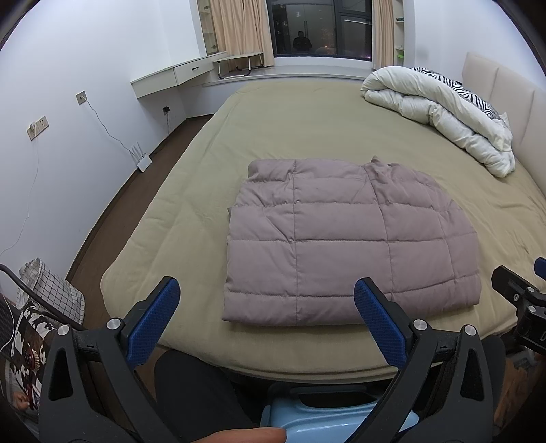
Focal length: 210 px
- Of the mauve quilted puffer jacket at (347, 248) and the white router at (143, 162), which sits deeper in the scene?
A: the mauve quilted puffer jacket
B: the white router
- B
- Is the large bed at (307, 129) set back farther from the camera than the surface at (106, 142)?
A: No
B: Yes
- A
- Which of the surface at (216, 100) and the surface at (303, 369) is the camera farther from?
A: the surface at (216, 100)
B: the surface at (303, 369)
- A
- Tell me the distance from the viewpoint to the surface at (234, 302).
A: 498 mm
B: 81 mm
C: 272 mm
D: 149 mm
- C
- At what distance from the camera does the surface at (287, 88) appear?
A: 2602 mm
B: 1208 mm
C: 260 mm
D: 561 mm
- B
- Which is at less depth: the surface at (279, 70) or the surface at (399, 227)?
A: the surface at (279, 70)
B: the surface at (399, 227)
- B
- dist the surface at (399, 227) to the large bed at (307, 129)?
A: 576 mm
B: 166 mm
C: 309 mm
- A
